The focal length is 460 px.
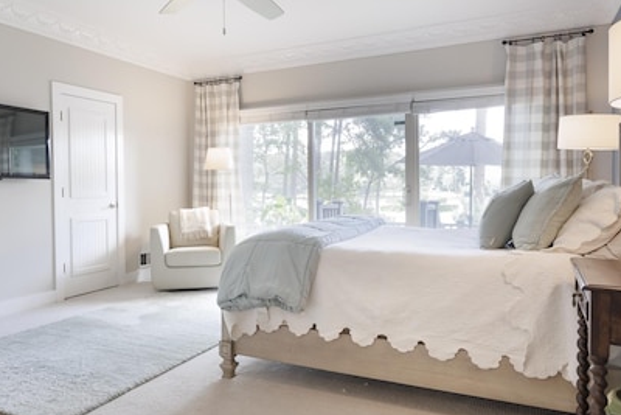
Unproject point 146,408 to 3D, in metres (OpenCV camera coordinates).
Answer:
(-0.80, 0.98, 2.22)

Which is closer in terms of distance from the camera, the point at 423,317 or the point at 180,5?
the point at 423,317

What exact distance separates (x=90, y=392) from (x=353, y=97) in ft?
12.7

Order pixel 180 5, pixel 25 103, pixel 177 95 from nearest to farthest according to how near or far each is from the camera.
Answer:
1. pixel 180 5
2. pixel 25 103
3. pixel 177 95

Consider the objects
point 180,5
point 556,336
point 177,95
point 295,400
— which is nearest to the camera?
point 556,336

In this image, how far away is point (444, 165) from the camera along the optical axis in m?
4.83

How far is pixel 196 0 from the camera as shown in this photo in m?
3.81

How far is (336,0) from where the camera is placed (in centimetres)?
390

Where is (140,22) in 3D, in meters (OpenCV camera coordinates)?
(-1.63, -1.77, 4.32)

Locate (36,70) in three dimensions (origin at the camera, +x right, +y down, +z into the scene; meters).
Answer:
(-2.49, -1.24, 4.04)

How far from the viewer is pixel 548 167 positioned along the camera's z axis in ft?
14.3

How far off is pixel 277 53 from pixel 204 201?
203cm

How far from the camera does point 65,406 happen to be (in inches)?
85.8

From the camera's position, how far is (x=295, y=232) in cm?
252

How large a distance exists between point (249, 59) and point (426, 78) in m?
2.07

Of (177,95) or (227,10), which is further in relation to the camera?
(177,95)

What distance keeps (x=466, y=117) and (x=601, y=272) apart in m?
3.45

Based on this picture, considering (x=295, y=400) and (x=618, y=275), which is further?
(x=295, y=400)

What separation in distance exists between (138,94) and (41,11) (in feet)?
4.58

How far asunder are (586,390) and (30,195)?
14.0ft

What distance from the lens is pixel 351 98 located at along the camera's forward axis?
5098 mm

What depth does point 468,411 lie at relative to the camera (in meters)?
2.24

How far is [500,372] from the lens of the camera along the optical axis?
2.09m
